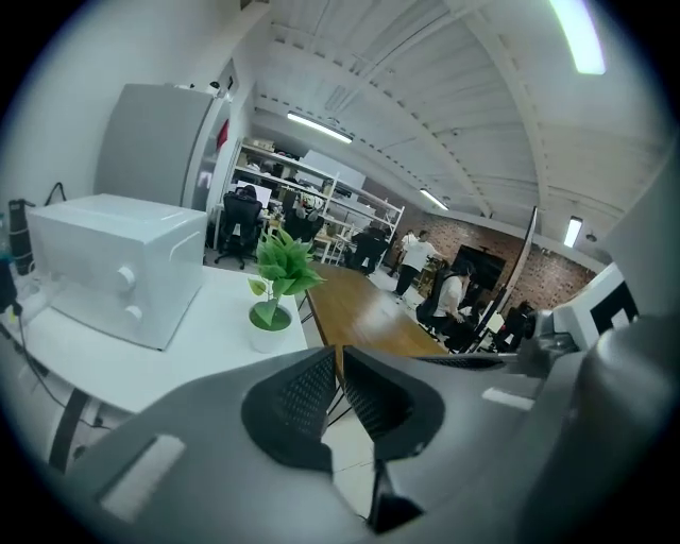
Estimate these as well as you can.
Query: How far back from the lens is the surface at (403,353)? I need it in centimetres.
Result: 57.1 cm
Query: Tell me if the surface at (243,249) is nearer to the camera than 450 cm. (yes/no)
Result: yes
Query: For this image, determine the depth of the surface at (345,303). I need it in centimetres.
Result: 79.7 cm
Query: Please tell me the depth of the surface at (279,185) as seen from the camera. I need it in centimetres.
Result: 284.1 cm
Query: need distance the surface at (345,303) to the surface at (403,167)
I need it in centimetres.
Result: 415.3 cm
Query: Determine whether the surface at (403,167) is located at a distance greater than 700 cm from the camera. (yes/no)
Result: no
